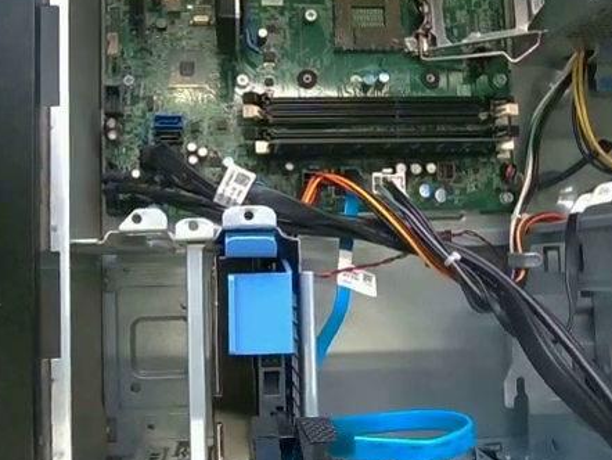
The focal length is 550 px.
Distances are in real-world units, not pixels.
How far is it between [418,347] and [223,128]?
17.8 cm

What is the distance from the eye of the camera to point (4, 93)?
6.03 inches

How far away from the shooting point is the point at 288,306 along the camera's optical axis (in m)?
0.18

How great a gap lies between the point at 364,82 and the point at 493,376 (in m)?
0.20

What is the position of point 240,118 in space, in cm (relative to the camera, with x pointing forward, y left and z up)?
(32.0, 3.9, 6.5)

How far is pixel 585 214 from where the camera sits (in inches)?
10.85

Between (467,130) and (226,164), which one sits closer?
(226,164)

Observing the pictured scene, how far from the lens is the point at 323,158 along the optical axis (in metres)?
0.32

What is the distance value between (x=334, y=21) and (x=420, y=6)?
53 mm

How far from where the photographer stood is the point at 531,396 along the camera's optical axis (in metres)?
0.29

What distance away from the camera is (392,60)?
1.105 feet

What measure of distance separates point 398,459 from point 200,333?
2.82 inches

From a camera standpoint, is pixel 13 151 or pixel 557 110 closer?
pixel 13 151

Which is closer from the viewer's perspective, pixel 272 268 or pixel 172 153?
pixel 272 268

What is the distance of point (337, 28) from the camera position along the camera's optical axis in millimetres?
333

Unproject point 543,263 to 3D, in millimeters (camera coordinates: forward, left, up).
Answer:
(304, -126, -18)

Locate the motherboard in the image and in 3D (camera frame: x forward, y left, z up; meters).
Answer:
(339, 43), at (0.332, -0.020, 0.112)

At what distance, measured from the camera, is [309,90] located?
32.9 cm
